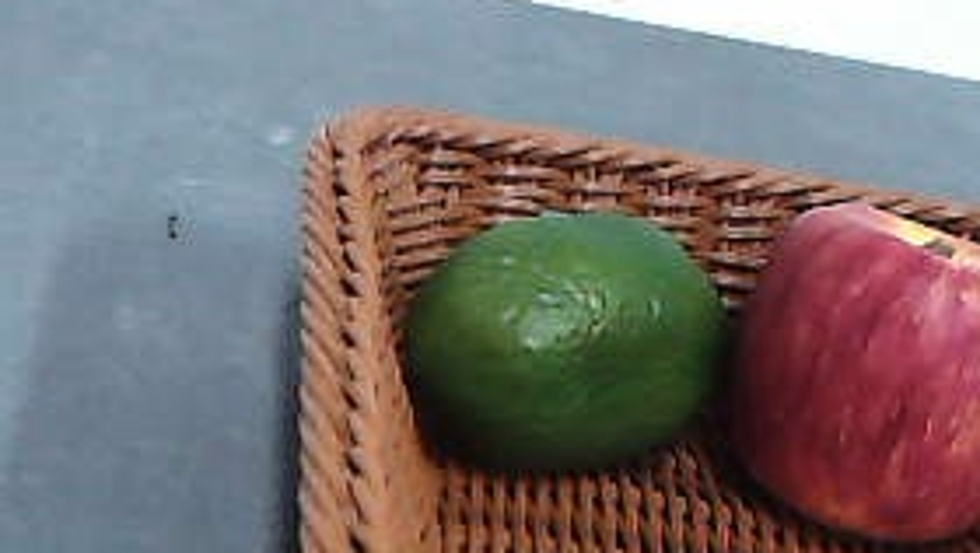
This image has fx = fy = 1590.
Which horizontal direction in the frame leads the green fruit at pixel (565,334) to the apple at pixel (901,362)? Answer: Right.
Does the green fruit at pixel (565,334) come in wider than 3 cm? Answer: Yep.
